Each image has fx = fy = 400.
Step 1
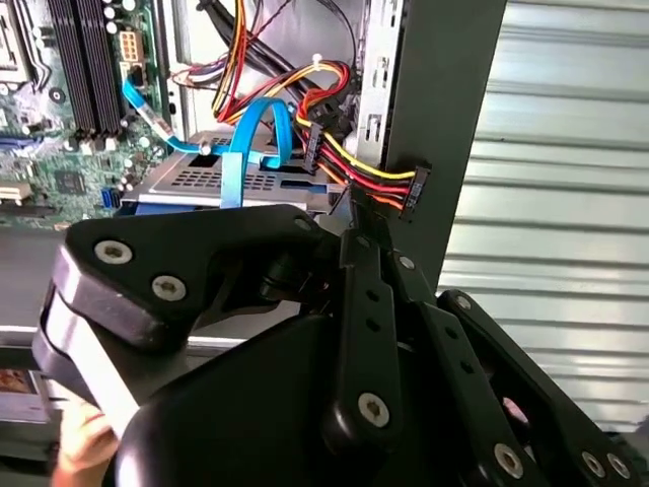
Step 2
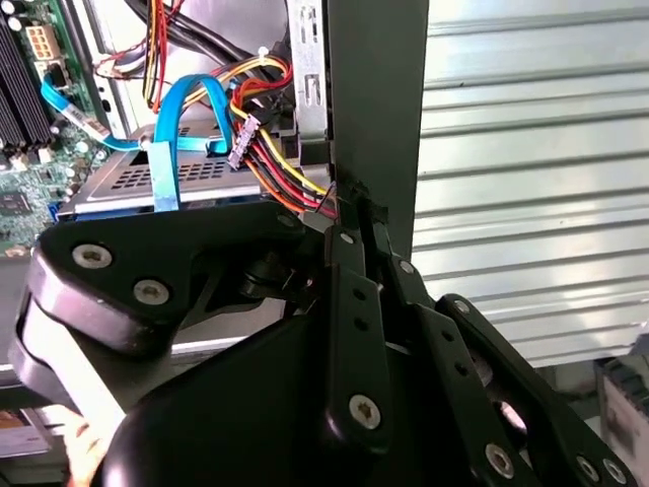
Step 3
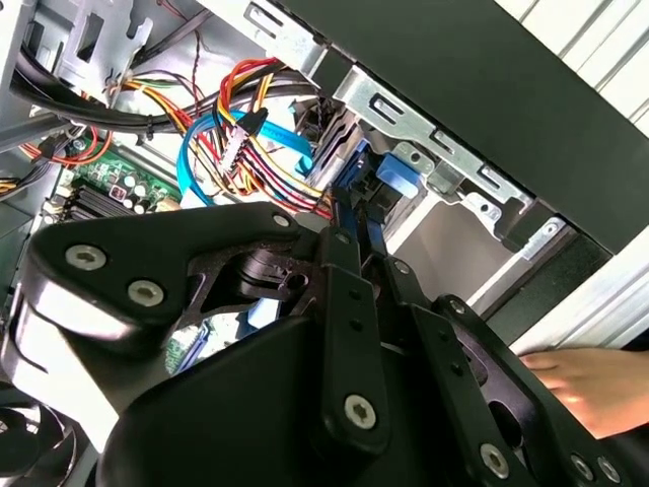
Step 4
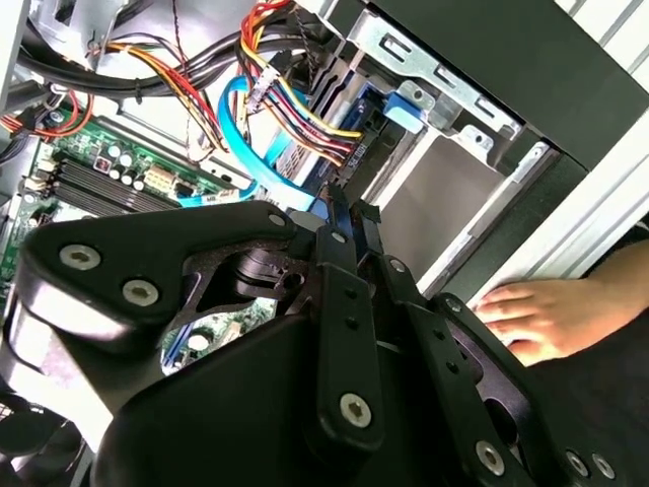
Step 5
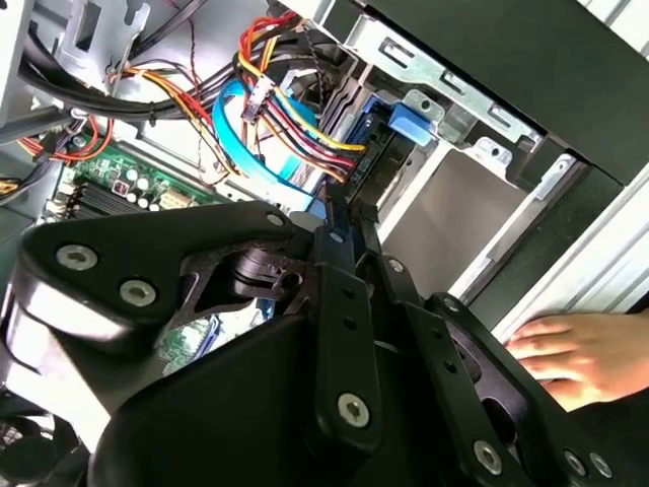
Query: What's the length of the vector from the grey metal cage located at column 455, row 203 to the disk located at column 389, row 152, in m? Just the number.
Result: 0.105
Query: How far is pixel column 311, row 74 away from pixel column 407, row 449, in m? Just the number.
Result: 0.254
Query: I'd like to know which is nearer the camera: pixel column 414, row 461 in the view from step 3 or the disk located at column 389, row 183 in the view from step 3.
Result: pixel column 414, row 461 in the view from step 3
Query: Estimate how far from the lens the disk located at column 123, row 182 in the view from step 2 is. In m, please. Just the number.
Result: 0.215
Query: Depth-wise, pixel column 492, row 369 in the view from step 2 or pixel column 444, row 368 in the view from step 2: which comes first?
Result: pixel column 444, row 368 in the view from step 2
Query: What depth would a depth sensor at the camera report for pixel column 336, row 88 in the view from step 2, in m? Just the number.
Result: 0.152
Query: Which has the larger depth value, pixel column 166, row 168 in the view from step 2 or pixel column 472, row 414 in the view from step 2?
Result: pixel column 166, row 168 in the view from step 2
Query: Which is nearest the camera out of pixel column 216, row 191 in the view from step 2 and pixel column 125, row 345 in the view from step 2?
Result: pixel column 125, row 345 in the view from step 2
